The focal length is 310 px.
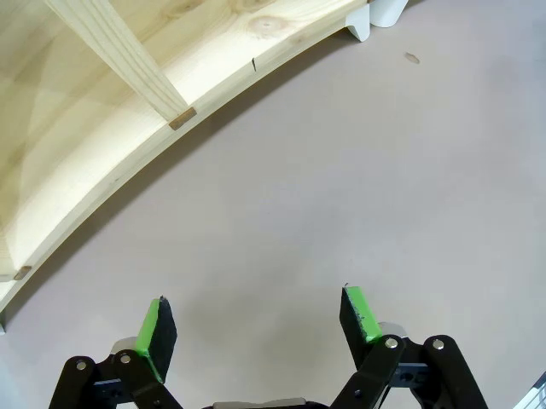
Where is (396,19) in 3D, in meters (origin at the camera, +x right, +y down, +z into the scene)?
(0.125, -0.193, 0.254)

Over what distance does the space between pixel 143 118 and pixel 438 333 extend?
0.29 m

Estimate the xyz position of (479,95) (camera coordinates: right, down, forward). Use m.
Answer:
(0.206, -0.112, 0.244)

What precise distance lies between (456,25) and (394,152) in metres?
0.19

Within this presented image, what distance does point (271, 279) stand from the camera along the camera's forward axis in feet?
0.79

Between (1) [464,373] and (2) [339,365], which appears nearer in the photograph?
(1) [464,373]

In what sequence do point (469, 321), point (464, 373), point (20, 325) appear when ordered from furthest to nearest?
1. point (20, 325)
2. point (469, 321)
3. point (464, 373)

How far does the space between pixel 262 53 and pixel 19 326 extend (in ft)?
1.28

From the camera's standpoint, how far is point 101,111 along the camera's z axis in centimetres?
20.0

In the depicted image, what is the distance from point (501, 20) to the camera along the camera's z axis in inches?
9.93

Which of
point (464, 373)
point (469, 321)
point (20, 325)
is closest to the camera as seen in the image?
point (464, 373)

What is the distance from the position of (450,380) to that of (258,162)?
0.21m

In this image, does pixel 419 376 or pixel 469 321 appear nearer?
pixel 419 376

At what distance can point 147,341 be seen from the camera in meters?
0.10

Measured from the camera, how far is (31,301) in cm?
25.9

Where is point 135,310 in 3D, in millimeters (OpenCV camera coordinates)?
(-123, 91, 248)

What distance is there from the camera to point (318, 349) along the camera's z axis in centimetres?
23.1

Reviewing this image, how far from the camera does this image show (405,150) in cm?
24.4

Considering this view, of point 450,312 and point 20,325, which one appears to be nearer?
point 450,312

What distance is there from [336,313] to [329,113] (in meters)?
0.17

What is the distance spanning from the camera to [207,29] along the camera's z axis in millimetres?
198

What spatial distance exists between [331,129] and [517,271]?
221mm

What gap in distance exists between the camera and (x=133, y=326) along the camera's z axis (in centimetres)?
24.6
